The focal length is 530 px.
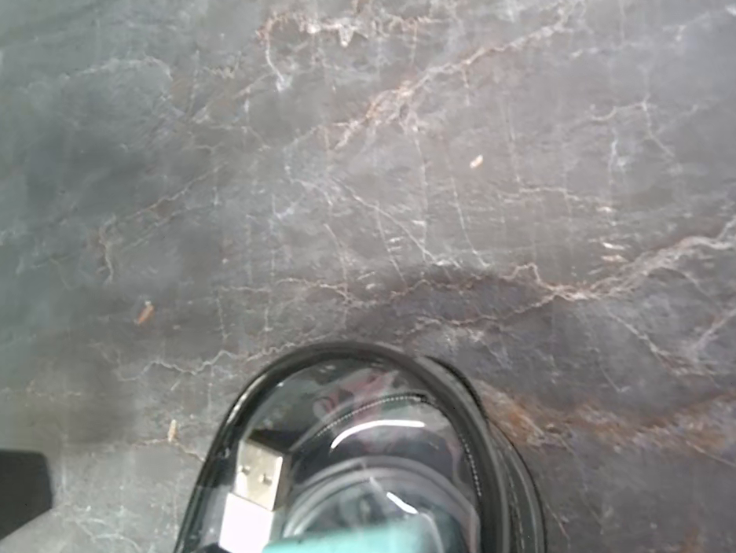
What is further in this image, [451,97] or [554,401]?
[451,97]

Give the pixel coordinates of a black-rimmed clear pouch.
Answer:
[350, 445]

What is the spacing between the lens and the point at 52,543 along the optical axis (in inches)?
7.51

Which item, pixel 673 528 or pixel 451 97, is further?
pixel 451 97

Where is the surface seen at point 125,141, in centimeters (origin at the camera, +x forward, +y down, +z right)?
(21.8, -4.4, -8.5)

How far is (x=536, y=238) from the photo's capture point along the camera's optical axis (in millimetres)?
132

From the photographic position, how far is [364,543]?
0.10 meters

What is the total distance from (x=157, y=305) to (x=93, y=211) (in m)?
0.05

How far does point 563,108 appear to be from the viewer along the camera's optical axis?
137 mm

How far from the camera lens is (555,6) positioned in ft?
0.47

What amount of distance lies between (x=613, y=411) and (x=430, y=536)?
0.05 metres

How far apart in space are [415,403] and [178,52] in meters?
0.16

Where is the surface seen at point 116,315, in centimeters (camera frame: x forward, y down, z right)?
(20.0, 1.4, -8.3)

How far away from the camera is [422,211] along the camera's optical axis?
151 millimetres

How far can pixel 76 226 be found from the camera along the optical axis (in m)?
0.22

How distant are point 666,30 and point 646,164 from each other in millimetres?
33

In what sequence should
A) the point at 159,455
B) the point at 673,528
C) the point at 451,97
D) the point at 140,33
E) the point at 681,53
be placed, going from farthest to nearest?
the point at 140,33 → the point at 159,455 → the point at 451,97 → the point at 681,53 → the point at 673,528

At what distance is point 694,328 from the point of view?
10.8 centimetres
